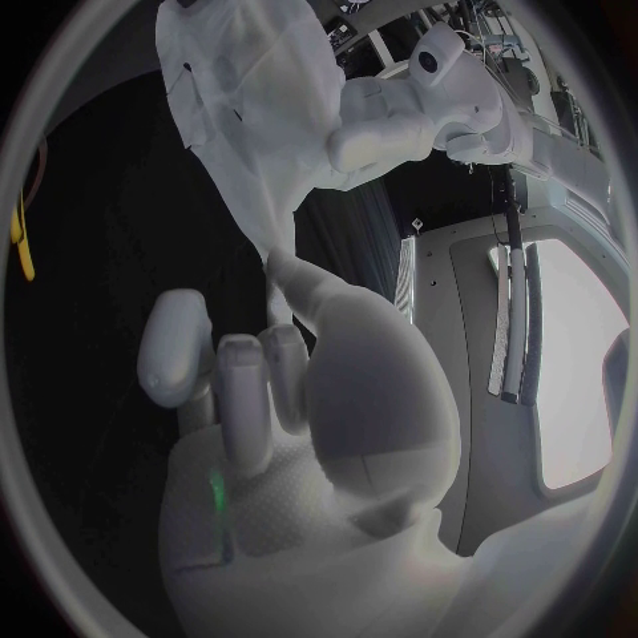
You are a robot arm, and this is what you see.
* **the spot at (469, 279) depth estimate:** 5.0 feet
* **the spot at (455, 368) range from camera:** 3.9 feet
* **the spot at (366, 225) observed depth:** 4.6 feet
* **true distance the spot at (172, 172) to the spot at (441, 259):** 8.6 feet
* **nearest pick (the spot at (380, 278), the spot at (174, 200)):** the spot at (174, 200)
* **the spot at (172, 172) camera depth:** 1.2 feet
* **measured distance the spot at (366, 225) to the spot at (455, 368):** 4.0 feet
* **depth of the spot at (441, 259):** 6.3 feet
